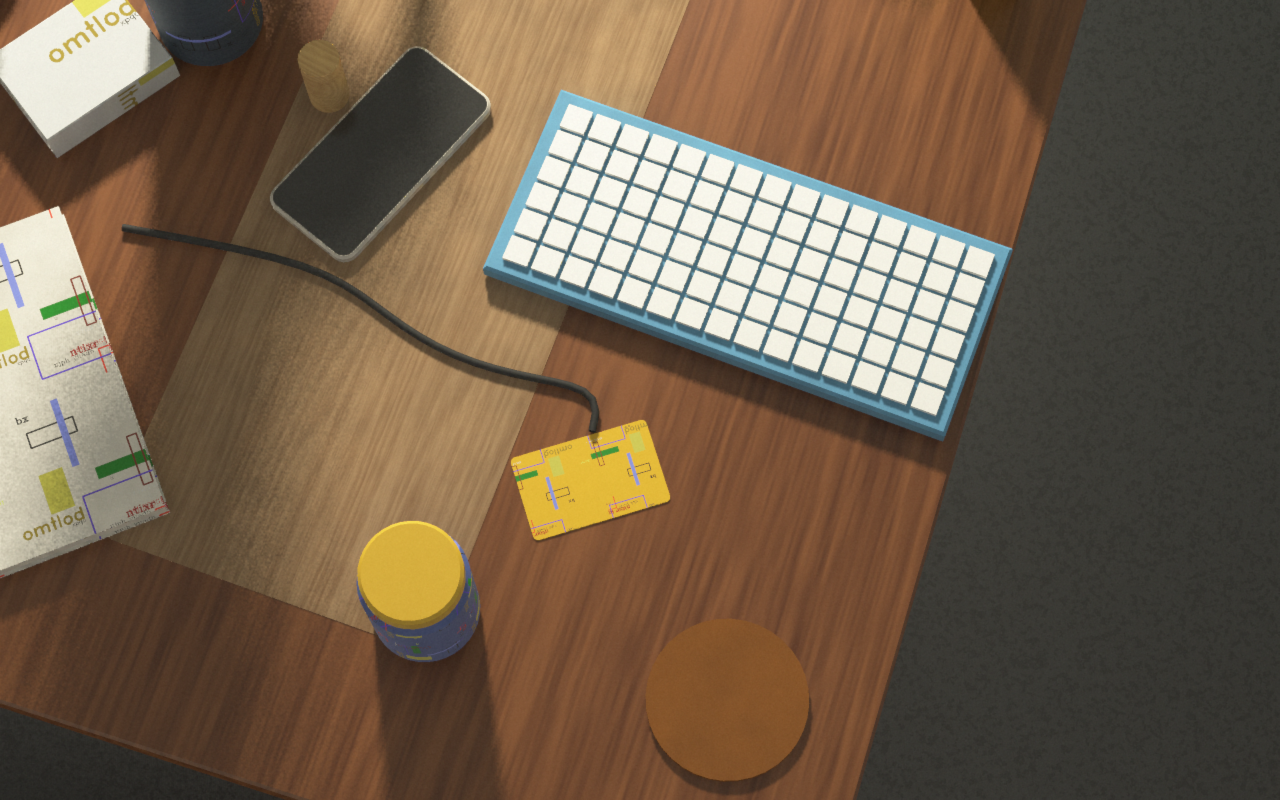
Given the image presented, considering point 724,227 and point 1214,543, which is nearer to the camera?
point 724,227

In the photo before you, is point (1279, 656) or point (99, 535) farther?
point (1279, 656)

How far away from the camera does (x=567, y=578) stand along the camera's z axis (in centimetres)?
138.0

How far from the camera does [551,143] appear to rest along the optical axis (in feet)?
4.762

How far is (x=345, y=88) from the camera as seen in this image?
1.461 meters

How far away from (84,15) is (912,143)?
1.741 feet

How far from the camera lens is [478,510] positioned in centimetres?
139.3

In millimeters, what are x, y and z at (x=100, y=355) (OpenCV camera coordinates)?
(-329, -27, 1410)

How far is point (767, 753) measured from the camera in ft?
4.408

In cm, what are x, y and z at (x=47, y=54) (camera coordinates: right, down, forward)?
(-37.3, -21.8, 145.8)

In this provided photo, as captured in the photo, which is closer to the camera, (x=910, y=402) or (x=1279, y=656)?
(x=910, y=402)

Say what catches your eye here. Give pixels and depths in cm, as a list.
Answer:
- jar (418, 591): 127.8 cm
- coaster (727, 700): 135.3 cm

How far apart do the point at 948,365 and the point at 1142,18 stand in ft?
3.757

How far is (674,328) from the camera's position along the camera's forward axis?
55.64 inches

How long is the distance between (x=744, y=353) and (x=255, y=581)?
1.064 feet

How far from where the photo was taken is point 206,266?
144.3 centimetres

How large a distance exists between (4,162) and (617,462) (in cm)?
43.7

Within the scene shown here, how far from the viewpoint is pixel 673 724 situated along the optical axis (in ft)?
4.426
